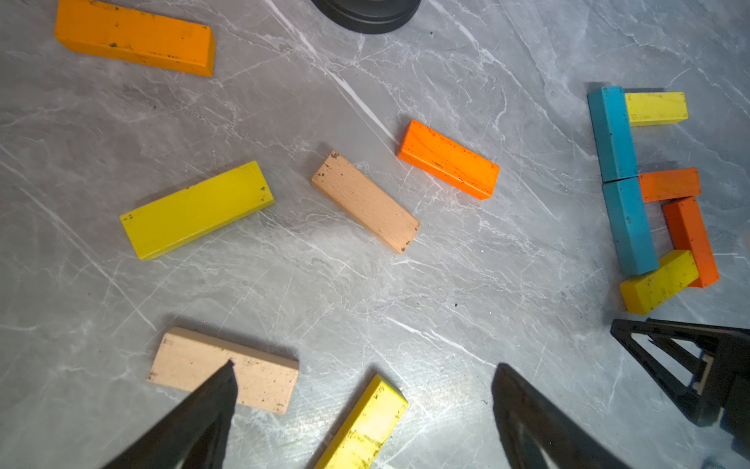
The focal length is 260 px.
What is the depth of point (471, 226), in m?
0.237
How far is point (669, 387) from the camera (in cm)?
20.5
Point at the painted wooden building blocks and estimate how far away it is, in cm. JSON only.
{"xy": [629, 227], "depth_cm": 26.1}
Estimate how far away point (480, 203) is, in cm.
24.1
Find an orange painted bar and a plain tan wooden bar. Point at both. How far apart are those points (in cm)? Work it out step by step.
Orange painted bar: pixel (446, 161), depth ≈ 22.0 cm
Plain tan wooden bar: pixel (366, 200), depth ≈ 20.2 cm
Offset in the image plane ≈ 7.5 cm
Depth offset = 22.0 - 20.2 = 1.8 cm
Total distance = √(offset in the image plane² + depth offset²) = √(7.5² + 1.8²) = 7.7 cm
